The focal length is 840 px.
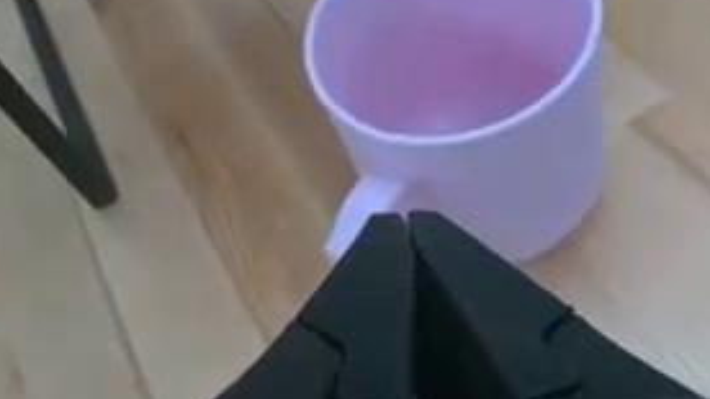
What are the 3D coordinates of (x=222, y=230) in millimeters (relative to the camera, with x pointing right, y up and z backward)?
(-53, -12, -333)

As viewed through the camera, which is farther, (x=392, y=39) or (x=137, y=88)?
(x=137, y=88)

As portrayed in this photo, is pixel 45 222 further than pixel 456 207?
Yes

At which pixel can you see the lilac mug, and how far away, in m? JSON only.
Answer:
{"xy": [456, 83], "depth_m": 0.305}

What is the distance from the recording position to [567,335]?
74mm

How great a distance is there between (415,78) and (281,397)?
243 mm

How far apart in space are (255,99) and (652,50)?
0.165 m

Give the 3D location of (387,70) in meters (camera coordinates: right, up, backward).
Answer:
(0.011, 0.045, -0.285)

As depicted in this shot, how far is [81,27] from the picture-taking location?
422 mm

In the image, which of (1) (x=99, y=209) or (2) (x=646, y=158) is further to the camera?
(1) (x=99, y=209)

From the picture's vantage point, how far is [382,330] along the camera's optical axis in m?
0.074

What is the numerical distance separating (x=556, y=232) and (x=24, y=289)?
8.41 inches

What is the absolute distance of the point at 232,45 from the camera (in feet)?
1.266

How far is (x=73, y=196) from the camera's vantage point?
36.2 centimetres

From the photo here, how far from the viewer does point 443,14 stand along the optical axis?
0.282m

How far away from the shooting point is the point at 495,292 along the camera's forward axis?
82 mm

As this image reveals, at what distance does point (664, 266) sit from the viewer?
0.281 m

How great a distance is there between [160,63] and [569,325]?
345 millimetres
